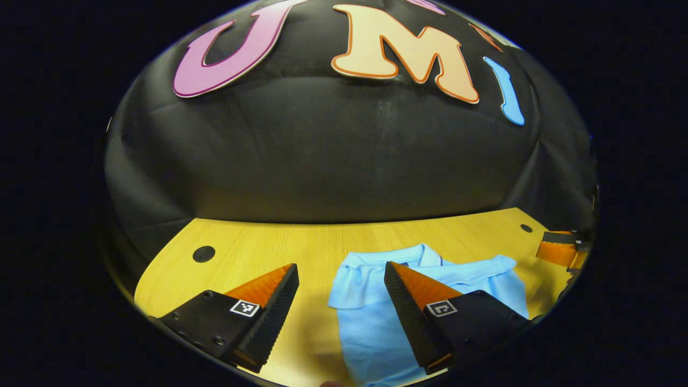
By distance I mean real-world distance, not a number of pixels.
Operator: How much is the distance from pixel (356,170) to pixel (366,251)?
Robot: 167 mm
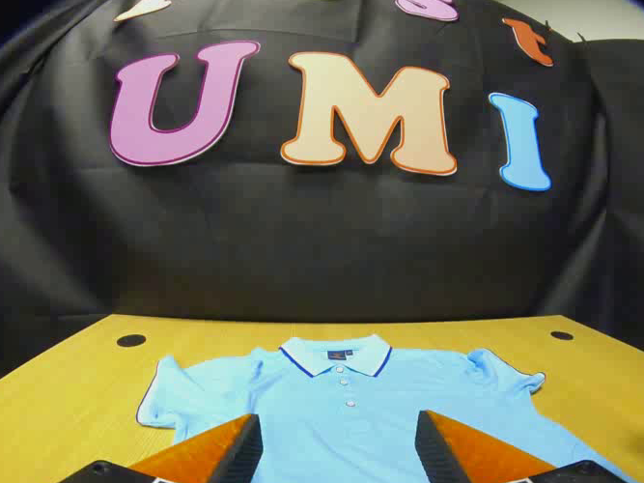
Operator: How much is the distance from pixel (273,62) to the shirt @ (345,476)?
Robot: 703 mm
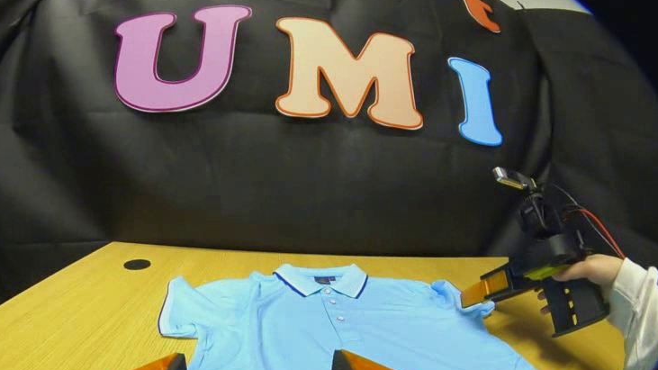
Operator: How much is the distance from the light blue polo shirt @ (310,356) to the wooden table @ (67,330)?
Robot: 296 mm
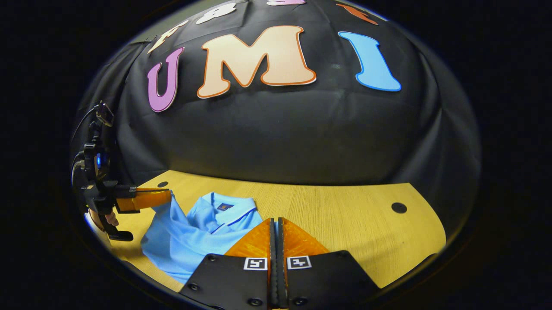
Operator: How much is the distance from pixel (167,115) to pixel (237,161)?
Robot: 358 mm
